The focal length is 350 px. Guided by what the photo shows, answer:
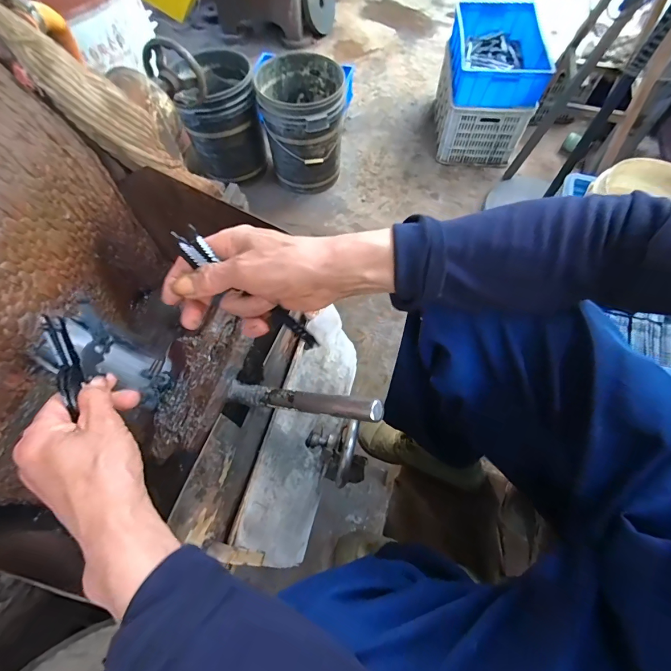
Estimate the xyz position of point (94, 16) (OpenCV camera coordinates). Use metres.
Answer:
(-0.862, -1.144, 1.268)

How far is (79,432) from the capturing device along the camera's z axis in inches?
9.99

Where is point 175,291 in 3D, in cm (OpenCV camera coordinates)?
(-12.9, -3.6, 28.6)

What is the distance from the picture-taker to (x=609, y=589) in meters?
0.293

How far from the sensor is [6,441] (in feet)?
1.245

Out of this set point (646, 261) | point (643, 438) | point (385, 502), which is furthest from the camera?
point (385, 502)

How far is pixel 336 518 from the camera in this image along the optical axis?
3.583 feet

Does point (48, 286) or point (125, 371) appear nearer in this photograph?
point (48, 286)

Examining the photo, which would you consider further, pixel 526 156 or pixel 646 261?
pixel 526 156

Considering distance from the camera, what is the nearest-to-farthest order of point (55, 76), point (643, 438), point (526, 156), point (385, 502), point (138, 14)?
point (643, 438) < point (55, 76) < point (385, 502) < point (138, 14) < point (526, 156)

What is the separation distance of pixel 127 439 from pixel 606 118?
79.02 inches

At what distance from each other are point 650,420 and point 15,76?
0.710m

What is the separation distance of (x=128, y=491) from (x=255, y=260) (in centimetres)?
18.0

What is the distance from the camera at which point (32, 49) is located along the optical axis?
370 millimetres

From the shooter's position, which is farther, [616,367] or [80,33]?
[80,33]

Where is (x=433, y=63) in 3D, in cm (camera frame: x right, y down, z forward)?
(63.2, -176.1, 229.1)

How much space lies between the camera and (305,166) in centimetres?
157.3

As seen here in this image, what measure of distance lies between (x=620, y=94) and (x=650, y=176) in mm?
1173

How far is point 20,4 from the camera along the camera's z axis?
408 mm

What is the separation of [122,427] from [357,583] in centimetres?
22.1

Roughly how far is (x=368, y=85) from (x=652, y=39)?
1584mm

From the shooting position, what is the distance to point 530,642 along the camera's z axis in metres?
0.269

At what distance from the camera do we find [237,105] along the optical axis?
55.88 inches
